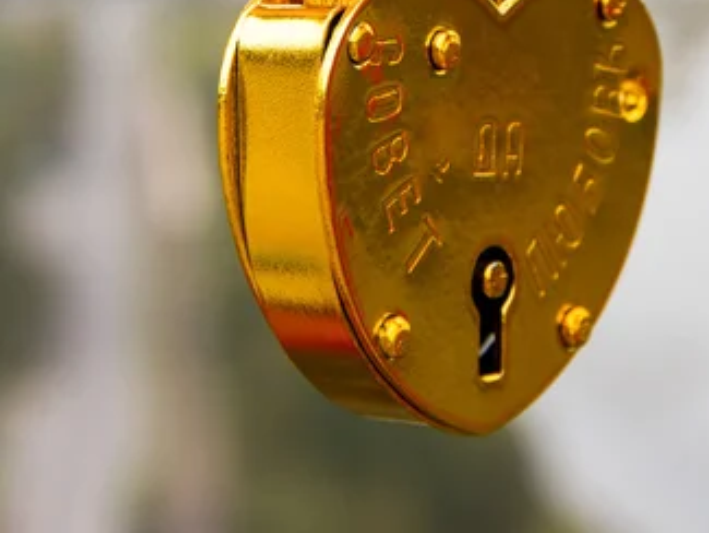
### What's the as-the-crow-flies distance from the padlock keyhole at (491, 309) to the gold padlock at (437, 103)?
I get 29mm.

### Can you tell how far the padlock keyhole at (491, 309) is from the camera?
About 360mm.

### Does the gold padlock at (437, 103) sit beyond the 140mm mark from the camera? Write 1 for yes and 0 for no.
1

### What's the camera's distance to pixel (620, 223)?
385mm, roughly.

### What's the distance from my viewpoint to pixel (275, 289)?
Pixel (275, 289) sits about 335mm away.

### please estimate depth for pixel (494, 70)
355mm, roughly.

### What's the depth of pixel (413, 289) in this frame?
Approximately 343mm.

